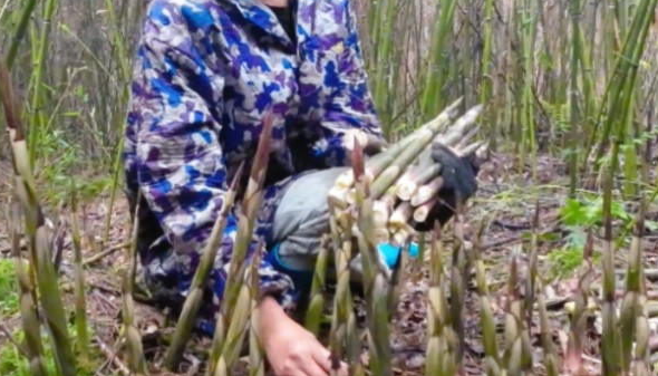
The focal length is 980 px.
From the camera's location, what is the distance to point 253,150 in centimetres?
159

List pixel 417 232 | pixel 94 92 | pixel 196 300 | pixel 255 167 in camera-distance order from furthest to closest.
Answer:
pixel 94 92
pixel 417 232
pixel 196 300
pixel 255 167

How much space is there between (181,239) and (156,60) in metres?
0.27

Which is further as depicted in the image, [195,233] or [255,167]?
[195,233]

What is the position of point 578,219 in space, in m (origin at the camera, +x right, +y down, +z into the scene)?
(0.51, 0.06, 2.04)

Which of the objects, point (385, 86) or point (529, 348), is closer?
point (529, 348)

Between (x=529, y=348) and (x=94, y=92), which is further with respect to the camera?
(x=94, y=92)

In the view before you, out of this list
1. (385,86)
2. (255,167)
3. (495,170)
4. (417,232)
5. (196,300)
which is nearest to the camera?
(255,167)

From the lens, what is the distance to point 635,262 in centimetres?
113

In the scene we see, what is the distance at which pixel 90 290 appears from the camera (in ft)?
5.48

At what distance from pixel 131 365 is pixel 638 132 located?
2071 millimetres

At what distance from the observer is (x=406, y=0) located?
298 centimetres

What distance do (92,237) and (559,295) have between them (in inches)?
39.2

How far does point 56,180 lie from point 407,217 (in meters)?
1.63

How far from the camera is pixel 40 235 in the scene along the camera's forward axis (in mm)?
1022

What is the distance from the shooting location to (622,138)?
1951mm

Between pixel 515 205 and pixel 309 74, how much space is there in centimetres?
93

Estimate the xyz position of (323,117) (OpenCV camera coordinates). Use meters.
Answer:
(-0.01, -0.12, 1.71)

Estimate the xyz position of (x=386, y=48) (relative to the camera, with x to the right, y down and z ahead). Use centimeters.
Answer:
(14, -33, 234)

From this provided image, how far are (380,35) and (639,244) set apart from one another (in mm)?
1389

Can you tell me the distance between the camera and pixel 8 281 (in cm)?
163

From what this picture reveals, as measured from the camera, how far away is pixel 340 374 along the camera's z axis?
974 mm

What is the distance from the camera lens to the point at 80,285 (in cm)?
121
